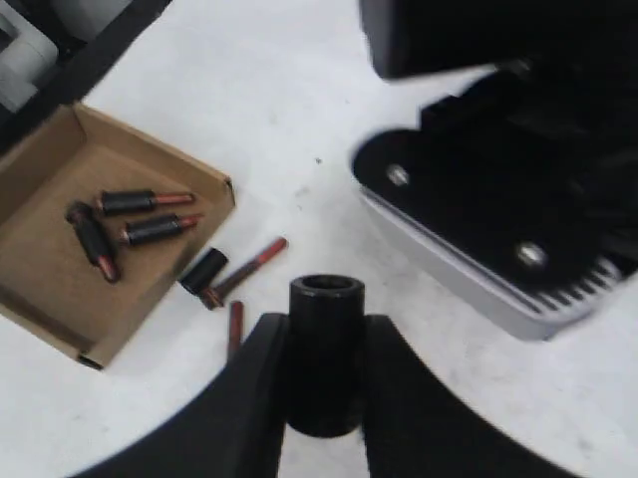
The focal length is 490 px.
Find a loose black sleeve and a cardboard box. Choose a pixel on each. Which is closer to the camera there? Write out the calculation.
Loose black sleeve: at (203, 270), depth ~ 35.0 cm
Cardboard box: at (60, 188), depth ~ 39.9 cm
Compare the depths: 35.0 < 39.9
Closer: loose black sleeve
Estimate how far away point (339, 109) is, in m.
0.435
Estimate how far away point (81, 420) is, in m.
0.319
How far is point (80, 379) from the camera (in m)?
0.331
